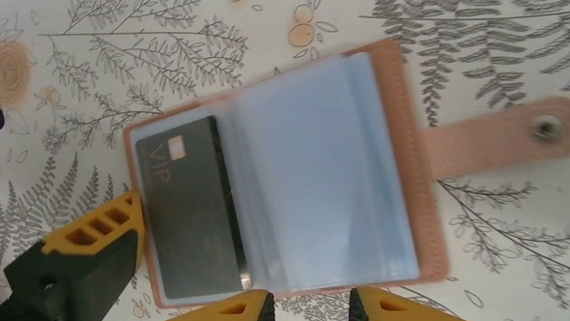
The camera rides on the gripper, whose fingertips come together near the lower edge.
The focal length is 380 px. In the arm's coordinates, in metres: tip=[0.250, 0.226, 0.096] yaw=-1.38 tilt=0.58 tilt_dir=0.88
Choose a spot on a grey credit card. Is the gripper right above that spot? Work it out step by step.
Grey credit card: pixel (196, 241)
Going straight down, the gripper lands at: (378, 246)
Gap right in the picture ~ -0.093 m
Gap up in the picture ~ -0.005 m
Picture right, in the arm's axes = (cos(yaw), sin(yaw)) = (cos(-1.38), sin(-1.38)) = (0.190, -0.982)
Picture up, in the arm's axes = (-sin(yaw), cos(yaw)) = (0.982, 0.190)
Move = gap right * picture right + gap up * picture up = -0.093 * (0.190, -0.982) + (-0.005) * (0.982, 0.190) = (-0.023, 0.090) m
Target = tip + move = (0.250, 0.226) + (-0.023, 0.090) = (0.227, 0.316) m
Distance to move = sqrt((-0.023)**2 + 0.090**2) = 0.093 m
Lined up (within 0.02 m)? 0.093 >= 0.02, so no
